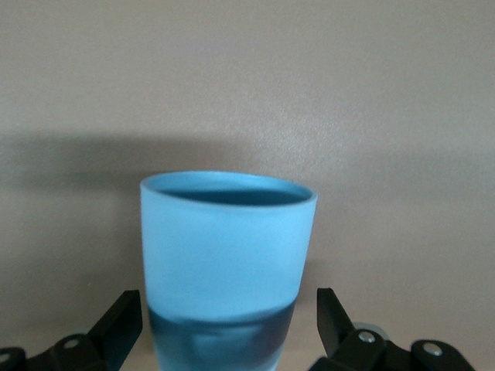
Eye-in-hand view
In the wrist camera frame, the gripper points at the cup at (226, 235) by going up.
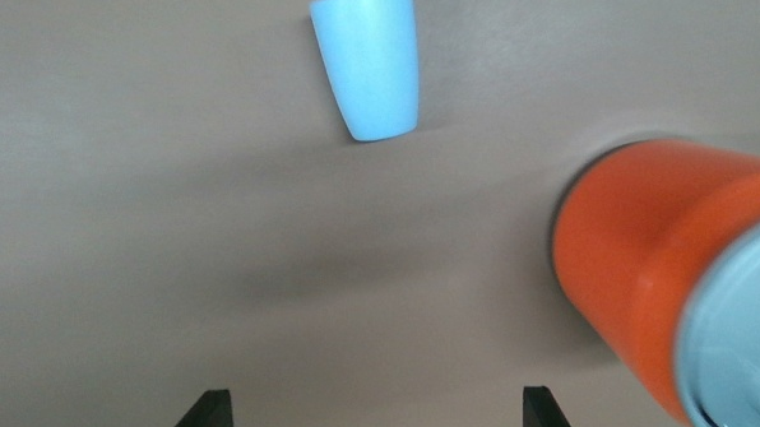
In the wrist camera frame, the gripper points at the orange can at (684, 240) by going up.
